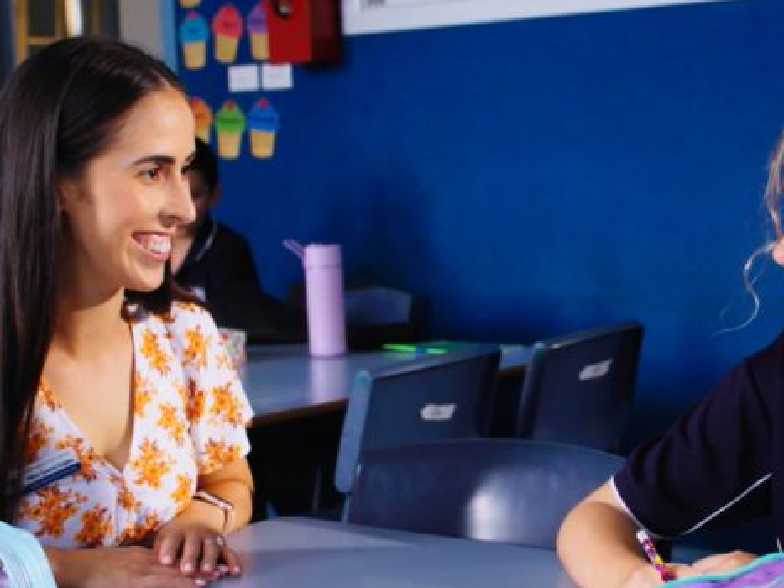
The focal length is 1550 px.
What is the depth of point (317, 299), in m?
3.895
